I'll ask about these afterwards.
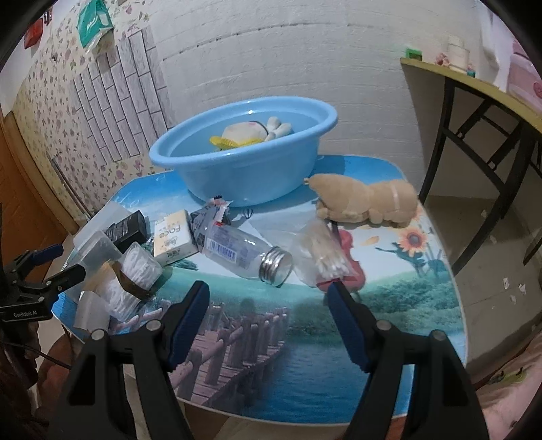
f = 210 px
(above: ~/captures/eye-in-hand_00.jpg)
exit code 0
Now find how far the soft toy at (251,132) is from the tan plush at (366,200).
18.7 cm
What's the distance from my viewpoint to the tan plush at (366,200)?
18.5 cm
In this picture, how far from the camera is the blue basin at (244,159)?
17.9 cm
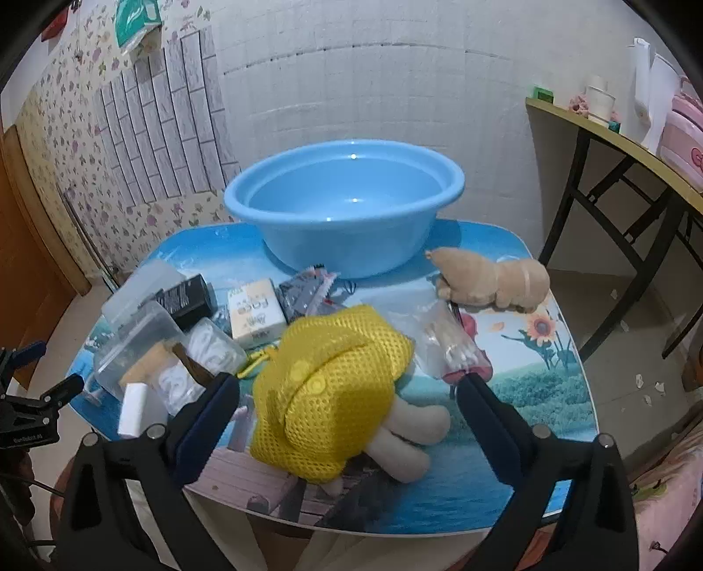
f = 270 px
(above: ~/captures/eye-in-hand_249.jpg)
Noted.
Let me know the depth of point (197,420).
6.7 cm
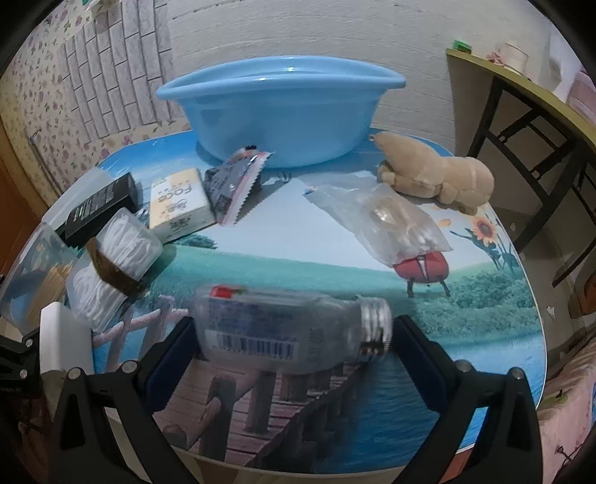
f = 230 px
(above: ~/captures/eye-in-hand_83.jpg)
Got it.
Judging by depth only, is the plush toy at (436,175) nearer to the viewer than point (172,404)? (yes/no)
No
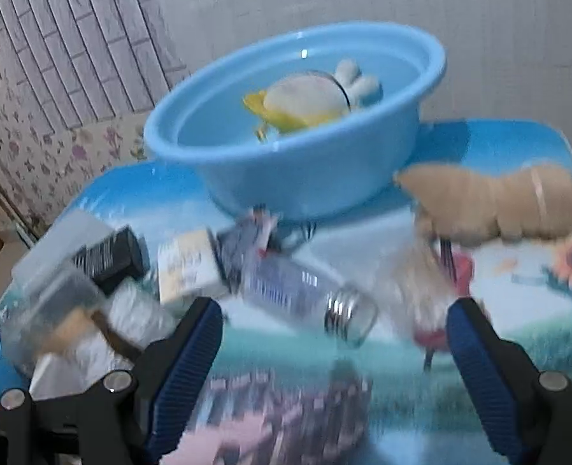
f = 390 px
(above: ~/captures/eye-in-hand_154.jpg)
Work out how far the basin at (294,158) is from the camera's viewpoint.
23.3 cm
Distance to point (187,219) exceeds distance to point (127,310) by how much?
10.9 cm
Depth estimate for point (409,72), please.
30.9 cm
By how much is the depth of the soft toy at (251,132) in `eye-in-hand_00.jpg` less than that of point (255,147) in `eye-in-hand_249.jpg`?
42.5 cm
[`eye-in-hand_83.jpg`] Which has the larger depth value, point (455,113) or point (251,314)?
Point (455,113)
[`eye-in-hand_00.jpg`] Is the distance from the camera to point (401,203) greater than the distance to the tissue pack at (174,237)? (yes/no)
No
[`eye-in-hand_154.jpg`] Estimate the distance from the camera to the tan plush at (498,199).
20.9 cm
